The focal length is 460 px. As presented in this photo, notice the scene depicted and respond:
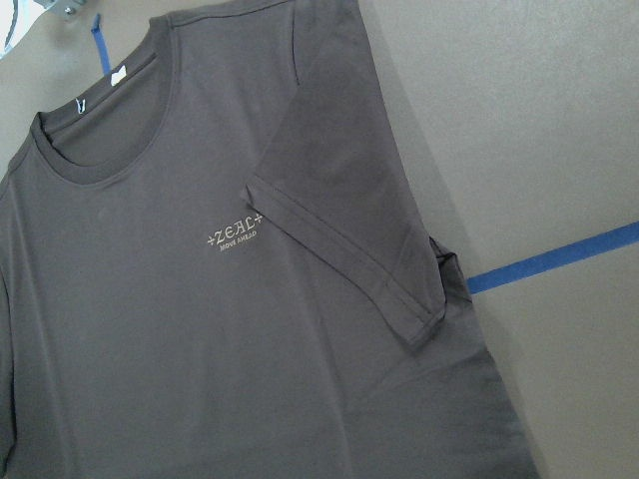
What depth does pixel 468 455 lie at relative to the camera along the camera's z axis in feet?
0.89

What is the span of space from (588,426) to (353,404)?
0.14m

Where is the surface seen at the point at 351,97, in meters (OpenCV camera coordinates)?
(0.021, -0.096, 0.315)

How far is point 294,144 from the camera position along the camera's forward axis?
1.101ft

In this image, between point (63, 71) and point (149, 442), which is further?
point (63, 71)

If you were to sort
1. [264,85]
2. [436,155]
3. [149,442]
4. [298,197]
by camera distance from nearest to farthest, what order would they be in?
[436,155], [298,197], [264,85], [149,442]

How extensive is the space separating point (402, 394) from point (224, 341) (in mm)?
142

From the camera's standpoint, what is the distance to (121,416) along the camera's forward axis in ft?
1.30

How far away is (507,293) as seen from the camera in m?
0.27

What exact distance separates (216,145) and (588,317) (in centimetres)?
28.6

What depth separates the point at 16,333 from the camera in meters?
0.47

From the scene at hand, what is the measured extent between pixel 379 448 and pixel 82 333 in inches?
11.46

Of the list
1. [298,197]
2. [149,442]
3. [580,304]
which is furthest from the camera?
[149,442]

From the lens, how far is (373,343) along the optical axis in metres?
0.30

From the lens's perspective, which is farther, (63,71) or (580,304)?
(63,71)

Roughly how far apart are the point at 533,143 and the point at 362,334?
15.8 cm

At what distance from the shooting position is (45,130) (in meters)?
0.47

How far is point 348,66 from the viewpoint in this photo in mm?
320

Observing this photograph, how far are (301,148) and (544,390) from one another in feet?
0.72

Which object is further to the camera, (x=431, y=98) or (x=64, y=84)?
(x=64, y=84)

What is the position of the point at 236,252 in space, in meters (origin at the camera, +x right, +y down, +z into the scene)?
(-0.065, 0.012, 0.355)

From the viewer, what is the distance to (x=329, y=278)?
319 millimetres

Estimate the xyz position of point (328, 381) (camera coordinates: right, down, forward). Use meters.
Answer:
(0.006, 0.097, 0.312)
